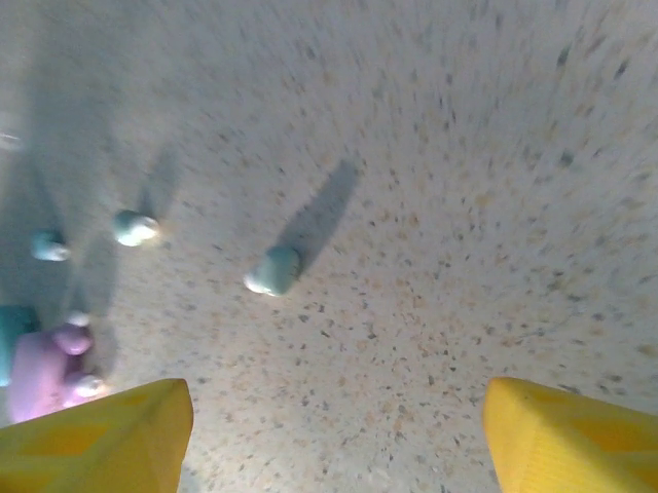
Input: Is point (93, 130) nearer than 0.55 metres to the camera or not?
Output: Yes
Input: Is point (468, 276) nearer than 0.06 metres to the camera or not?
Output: No
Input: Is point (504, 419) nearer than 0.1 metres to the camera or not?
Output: Yes
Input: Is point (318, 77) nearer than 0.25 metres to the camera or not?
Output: Yes
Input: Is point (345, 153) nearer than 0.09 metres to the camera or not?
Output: No
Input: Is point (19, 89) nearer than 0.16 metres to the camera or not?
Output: No
